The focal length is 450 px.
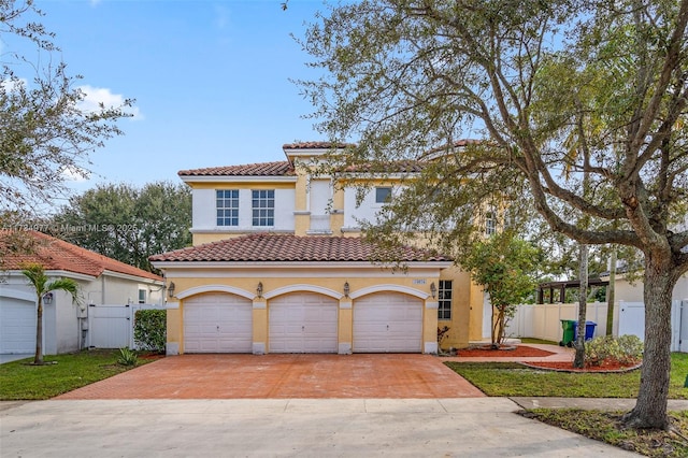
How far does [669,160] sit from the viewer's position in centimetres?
822

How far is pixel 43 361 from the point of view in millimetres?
14570

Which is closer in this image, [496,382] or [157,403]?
[157,403]

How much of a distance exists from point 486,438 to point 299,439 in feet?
9.67

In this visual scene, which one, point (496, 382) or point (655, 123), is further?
point (496, 382)

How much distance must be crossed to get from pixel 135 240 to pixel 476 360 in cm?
2906

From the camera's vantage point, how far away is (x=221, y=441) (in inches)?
279

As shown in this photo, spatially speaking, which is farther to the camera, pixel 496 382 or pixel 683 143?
pixel 496 382

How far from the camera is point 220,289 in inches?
637

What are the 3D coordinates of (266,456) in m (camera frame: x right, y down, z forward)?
(-1.11, 3.23, 6.45)

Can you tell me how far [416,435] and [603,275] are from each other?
2249 cm

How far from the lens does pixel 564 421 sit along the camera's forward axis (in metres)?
7.89

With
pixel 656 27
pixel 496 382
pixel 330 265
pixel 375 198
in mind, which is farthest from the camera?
pixel 375 198

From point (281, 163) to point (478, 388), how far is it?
14.4m

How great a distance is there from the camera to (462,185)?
34.2 ft

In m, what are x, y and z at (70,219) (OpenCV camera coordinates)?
(-6.95, -0.23, 11.55)

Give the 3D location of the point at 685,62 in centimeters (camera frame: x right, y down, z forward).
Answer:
(540, -263, 720)

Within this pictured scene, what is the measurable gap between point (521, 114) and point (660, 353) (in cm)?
456

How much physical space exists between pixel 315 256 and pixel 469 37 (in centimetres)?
1022

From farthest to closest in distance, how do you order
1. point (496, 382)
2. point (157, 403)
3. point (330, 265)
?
point (330, 265)
point (496, 382)
point (157, 403)

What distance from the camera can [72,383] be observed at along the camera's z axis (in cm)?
1134

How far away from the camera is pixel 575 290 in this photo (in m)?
37.5

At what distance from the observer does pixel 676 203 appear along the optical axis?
376 inches
